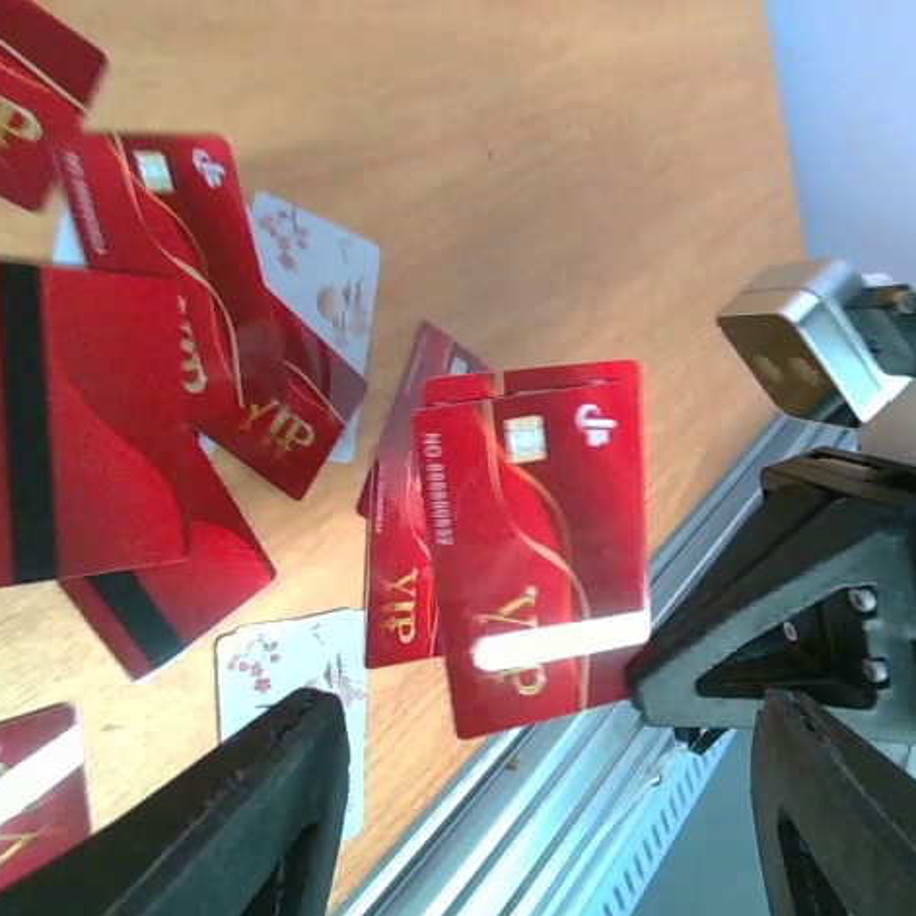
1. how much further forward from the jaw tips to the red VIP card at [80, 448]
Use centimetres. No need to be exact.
About 12 cm
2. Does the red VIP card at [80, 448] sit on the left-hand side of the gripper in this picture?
Yes
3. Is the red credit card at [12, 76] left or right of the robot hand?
Left
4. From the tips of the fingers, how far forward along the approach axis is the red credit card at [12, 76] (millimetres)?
About 152 mm
